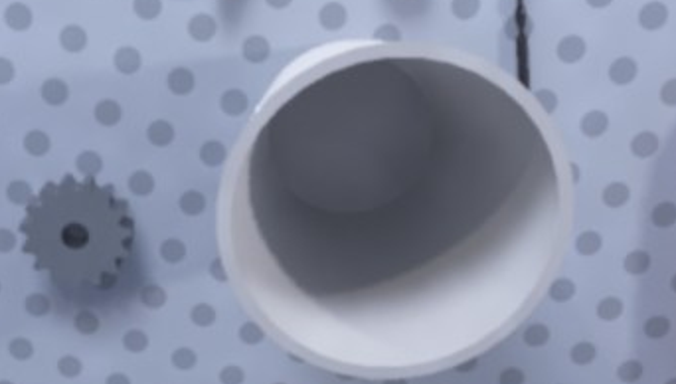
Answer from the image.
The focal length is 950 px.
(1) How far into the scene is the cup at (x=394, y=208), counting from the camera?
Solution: 0.277 meters
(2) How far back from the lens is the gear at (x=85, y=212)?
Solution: 0.267 meters
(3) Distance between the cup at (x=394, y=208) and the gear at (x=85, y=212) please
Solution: 0.088 meters
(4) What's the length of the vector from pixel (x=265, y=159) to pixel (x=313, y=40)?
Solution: 0.036 meters
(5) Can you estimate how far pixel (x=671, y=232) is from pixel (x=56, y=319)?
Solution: 0.186 meters
